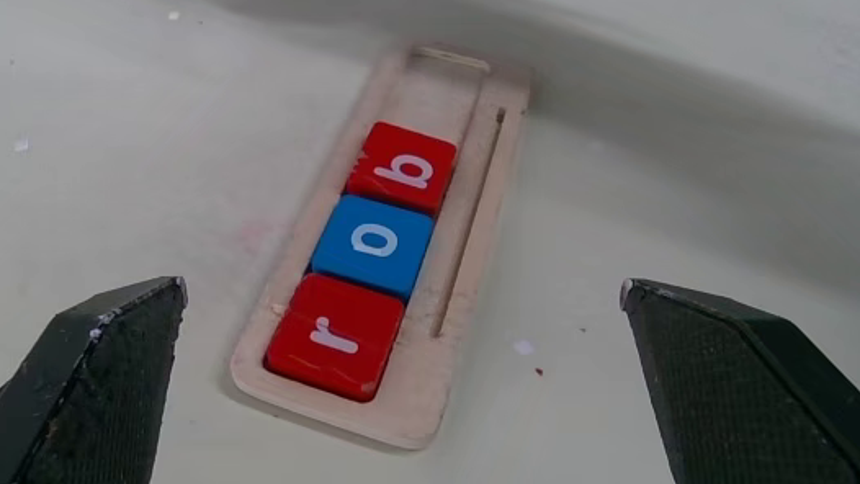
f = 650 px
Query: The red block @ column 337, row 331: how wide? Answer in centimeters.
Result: 3.0 centimeters.
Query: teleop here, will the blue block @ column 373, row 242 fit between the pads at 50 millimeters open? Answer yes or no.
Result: Yes.
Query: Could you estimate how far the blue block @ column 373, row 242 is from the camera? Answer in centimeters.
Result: 19.8 centimeters.
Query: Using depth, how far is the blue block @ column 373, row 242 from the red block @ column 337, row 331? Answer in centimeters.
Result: 3.3 centimeters.
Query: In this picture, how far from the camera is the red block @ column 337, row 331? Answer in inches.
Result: 7.0 inches.
